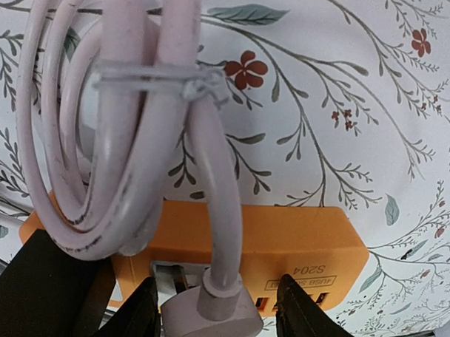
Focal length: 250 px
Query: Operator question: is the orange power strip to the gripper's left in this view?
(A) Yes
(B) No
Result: (B)
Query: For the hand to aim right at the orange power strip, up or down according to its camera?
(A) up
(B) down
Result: (A)
